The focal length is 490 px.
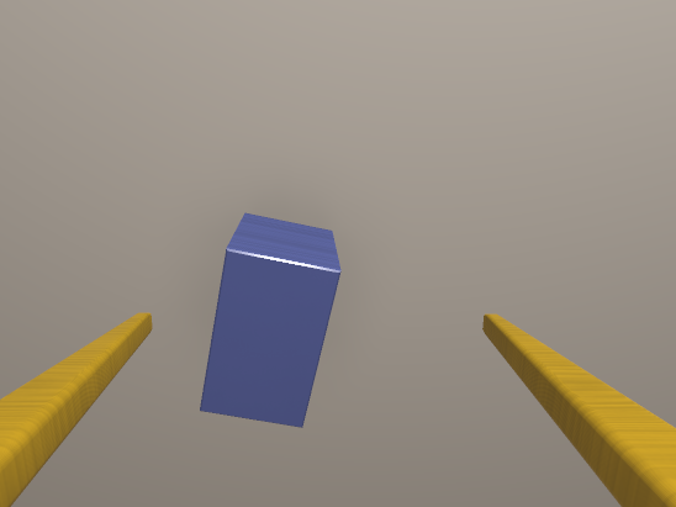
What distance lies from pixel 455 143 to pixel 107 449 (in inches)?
9.79

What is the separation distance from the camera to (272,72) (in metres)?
0.22

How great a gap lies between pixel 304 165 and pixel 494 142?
0.09 m

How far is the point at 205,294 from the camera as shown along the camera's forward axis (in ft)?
0.80

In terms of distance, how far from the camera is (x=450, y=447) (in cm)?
28.3

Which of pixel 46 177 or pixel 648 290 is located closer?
pixel 46 177

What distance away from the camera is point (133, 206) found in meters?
0.23

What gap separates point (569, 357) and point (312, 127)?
0.603 ft

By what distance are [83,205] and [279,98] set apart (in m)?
0.11

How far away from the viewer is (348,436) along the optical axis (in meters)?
0.28

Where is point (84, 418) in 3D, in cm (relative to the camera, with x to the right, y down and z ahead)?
(-14.0, 9.1, 26.2)

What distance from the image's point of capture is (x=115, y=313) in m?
0.24

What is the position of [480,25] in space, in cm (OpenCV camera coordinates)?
(6.1, -9.9, 21.7)

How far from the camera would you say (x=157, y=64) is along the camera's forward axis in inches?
8.35

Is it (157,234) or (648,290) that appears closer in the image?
(157,234)

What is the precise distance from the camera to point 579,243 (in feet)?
0.82

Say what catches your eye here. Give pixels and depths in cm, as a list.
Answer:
- block [270, 320]: 18.5 cm
